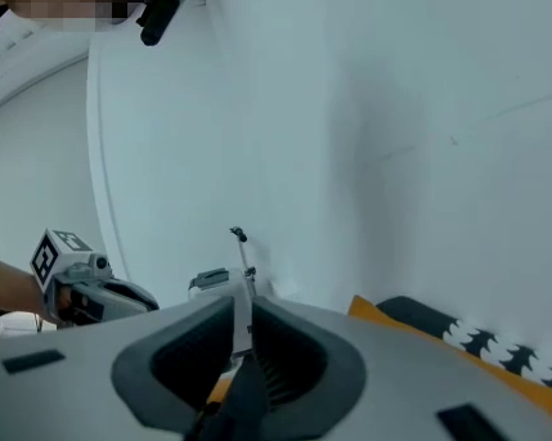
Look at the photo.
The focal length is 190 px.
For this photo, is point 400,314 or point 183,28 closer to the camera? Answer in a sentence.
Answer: The closer one is point 400,314.
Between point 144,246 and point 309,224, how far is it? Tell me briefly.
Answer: 93 centimetres or so.
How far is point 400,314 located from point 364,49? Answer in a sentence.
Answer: The distance is about 51 centimetres.
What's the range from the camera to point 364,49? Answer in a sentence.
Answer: It's roughly 30 centimetres from the lens.
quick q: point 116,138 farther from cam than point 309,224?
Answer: yep
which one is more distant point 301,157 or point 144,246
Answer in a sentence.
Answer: Point 144,246, it's more distant.
